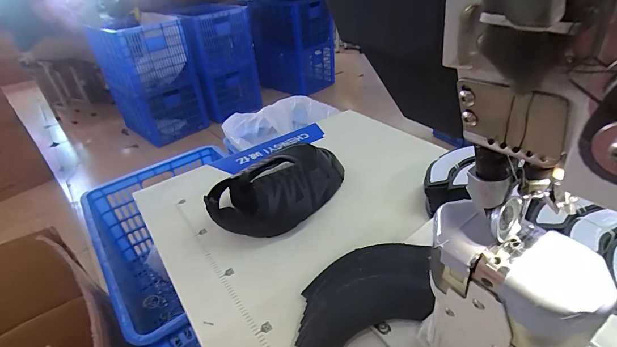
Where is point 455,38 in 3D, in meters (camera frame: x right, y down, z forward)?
(0.054, -0.050, 0.121)

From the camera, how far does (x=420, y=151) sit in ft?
2.134

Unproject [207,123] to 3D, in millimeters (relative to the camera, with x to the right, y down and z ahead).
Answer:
(-836, -415, 2703)

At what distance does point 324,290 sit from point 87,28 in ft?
8.477

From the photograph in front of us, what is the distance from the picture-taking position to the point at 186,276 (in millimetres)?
438

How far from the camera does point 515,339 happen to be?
20.1 cm

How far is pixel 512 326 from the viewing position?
19.6cm

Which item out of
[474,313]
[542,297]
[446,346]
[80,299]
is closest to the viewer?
[542,297]

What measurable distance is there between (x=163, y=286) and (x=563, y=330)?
1.056m

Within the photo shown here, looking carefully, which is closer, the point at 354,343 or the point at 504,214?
the point at 504,214

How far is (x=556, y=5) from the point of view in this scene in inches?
2.92

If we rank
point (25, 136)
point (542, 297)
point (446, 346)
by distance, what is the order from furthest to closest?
point (25, 136), point (446, 346), point (542, 297)

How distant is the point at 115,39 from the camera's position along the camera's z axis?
1.995 m

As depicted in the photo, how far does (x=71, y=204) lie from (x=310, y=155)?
197.0 cm

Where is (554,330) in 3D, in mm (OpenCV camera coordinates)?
(132, 84, 176)

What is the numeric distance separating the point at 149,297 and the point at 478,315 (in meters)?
0.978

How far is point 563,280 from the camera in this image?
0.176 meters

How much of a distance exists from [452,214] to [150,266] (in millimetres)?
1065

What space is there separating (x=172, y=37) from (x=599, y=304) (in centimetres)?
250.3

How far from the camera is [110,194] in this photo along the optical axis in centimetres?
96.0

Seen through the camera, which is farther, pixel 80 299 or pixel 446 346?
pixel 80 299

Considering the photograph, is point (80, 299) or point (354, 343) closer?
point (354, 343)

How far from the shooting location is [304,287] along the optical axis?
40.3cm
